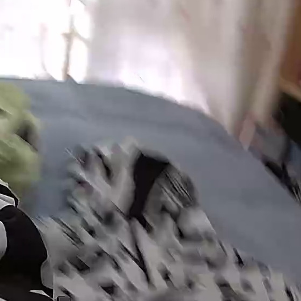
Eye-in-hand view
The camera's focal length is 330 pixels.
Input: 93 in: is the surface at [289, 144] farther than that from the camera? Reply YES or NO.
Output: NO.
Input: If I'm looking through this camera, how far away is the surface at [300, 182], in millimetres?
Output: Roughly 1211 mm from the viewpoint.
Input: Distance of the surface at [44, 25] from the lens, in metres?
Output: Roughly 1.199 m.
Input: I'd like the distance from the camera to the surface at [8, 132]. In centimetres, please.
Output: Approximately 39.6 cm.
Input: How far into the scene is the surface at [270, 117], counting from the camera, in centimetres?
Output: About 145.4 cm from the camera.
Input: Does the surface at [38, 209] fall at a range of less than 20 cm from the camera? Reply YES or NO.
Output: NO.
